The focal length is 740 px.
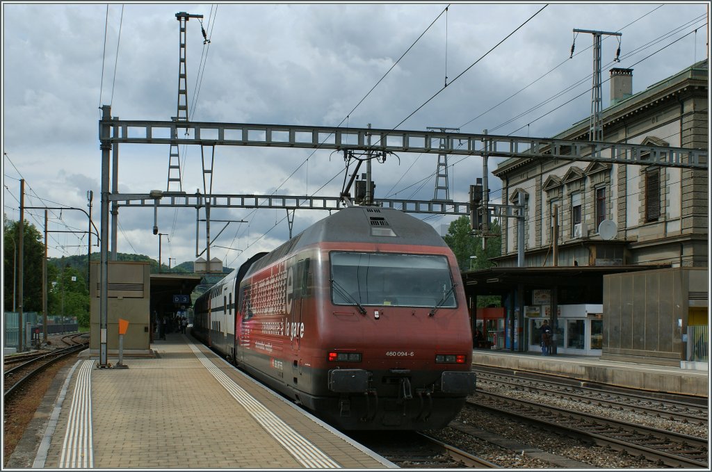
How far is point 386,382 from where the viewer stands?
10.5m

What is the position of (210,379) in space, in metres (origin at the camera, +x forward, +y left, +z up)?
(18.11, 3.58, -3.52)

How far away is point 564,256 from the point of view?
4409 cm

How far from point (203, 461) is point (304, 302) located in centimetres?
378

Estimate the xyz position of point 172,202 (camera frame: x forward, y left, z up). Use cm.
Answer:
(2956, 735, 134)

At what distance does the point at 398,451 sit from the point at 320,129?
1291 centimetres

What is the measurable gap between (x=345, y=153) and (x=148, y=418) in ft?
37.7

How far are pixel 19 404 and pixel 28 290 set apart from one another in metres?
60.4

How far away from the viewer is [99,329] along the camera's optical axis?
24891mm

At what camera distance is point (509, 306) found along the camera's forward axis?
38.4m

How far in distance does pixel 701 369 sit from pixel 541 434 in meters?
12.4

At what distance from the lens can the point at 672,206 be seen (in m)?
35.8

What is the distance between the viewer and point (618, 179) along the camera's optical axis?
40.7 metres

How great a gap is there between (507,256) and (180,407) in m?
43.3

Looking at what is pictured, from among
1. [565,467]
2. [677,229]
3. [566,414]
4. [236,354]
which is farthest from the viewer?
[677,229]

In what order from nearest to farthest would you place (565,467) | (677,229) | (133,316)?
(565,467) → (133,316) → (677,229)

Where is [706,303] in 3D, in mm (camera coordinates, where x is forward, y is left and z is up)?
(23953, -11408, -2193)

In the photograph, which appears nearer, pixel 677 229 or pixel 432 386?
pixel 432 386

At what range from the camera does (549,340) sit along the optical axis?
31906mm

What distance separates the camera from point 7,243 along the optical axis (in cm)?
7262

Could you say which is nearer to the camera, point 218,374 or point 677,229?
point 218,374

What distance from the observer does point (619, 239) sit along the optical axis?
4012 cm

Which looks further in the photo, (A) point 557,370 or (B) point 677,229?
(B) point 677,229
